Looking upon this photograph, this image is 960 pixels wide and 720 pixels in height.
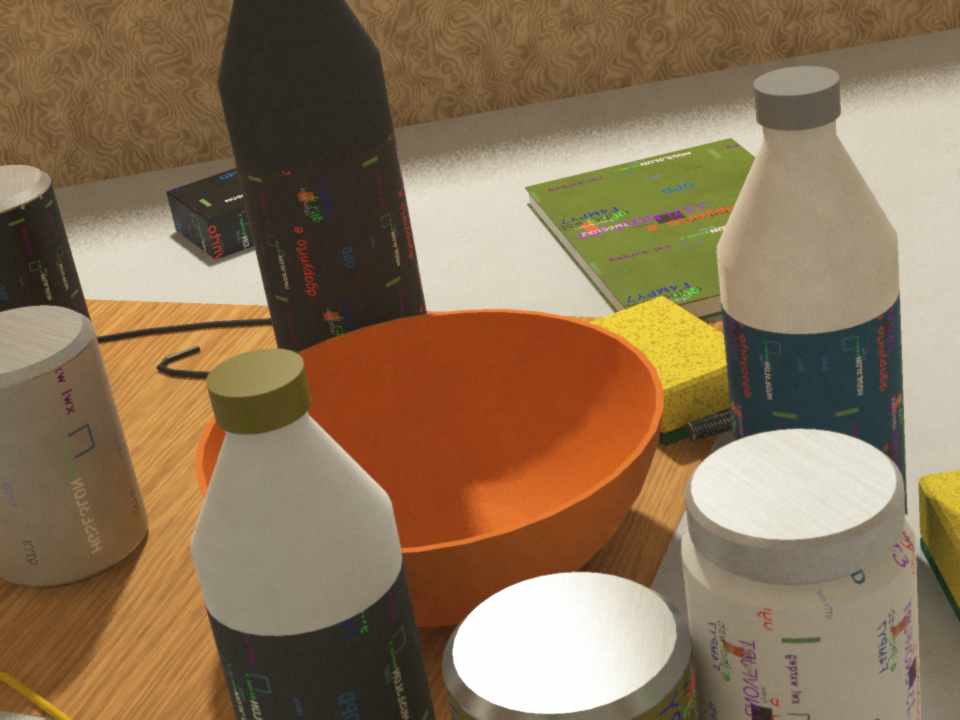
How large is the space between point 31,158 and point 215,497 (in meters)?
0.76

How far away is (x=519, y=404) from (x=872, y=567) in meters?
0.33

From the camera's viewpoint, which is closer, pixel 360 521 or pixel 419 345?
pixel 360 521

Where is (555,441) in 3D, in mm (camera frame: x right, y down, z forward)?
(34, 37, 763)

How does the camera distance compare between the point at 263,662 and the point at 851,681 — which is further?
the point at 263,662

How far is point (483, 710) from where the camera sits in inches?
18.68

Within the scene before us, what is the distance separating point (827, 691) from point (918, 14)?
34.48 inches

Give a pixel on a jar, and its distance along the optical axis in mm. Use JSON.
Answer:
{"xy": [801, 581], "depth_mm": 454}

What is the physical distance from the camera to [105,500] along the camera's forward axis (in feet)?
2.46

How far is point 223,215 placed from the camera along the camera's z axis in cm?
105.9

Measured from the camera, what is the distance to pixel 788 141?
593 mm

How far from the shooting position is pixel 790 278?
1.960 feet

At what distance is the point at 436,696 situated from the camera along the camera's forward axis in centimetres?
65.2

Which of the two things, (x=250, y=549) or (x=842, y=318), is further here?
(x=842, y=318)

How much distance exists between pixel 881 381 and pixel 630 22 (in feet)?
2.13

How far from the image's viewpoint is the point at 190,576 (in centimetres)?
75.1

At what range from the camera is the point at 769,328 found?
24.05 inches

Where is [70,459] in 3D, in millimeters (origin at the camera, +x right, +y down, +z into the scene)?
(-178, 43, 732)
